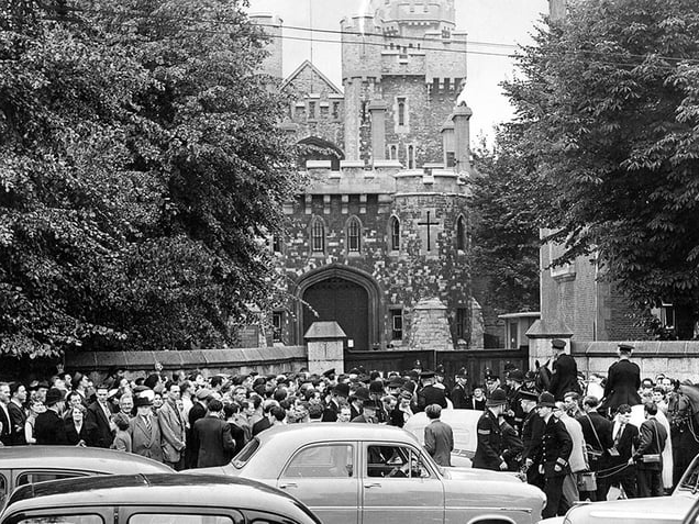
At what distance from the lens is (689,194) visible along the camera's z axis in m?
28.3

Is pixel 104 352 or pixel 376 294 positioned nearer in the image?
pixel 104 352

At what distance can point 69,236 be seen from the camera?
2201 cm

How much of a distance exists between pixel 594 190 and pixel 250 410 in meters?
17.1

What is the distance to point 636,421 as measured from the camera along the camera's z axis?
16.5 meters

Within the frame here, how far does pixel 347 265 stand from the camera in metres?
60.7

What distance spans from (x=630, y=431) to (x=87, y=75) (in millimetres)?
12923

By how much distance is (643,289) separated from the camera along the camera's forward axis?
2995cm

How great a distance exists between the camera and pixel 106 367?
959 inches

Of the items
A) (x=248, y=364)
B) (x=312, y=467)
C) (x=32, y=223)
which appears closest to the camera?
(x=312, y=467)

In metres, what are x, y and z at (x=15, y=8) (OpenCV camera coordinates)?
(-6.30, -4.80, 23.30)

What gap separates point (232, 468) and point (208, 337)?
18562 mm

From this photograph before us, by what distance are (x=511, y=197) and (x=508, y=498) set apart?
112ft

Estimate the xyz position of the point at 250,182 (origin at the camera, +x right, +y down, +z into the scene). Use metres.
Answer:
(-2.57, -2.05, 31.70)

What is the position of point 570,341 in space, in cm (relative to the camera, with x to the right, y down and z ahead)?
(505, 181, 2778)

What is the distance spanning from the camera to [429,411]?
1429 cm

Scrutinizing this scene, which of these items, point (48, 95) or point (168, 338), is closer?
point (48, 95)

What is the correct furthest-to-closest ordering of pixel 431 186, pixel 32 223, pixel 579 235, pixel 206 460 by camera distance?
pixel 431 186, pixel 579 235, pixel 32 223, pixel 206 460

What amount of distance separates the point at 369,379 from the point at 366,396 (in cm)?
540

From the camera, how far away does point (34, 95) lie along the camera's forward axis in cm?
2269

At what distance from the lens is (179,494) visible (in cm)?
724

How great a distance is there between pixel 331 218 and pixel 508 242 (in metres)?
8.95
